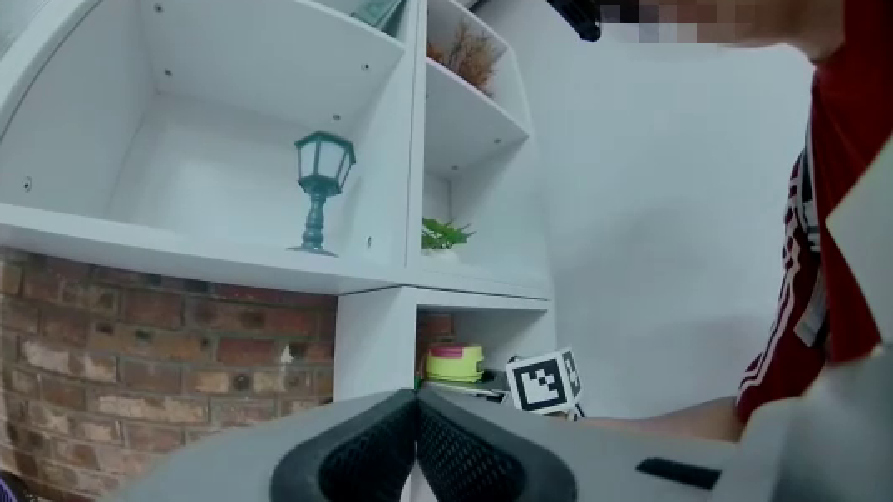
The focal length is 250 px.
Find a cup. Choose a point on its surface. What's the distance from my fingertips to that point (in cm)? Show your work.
Where the fingertips would meet: pixel (431, 381), depth ≈ 11.0 cm
Cup: pixel (454, 363), depth ≈ 32.2 cm
Forward = object depth - fingertip depth = 32.2 - 11.0 = 21.2 cm
Right of the fingertips ≈ 4.7 cm
Down from the fingertips ≈ 7.7 cm
Straight-line distance = sqrt(forward^2 + right^2 + down^2) = sqrt(21.2^2 + 4.7^2 + 7.7^2) = 23.0 cm
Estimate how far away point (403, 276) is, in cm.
23.4
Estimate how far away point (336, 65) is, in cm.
30.5
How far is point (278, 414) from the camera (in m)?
0.404
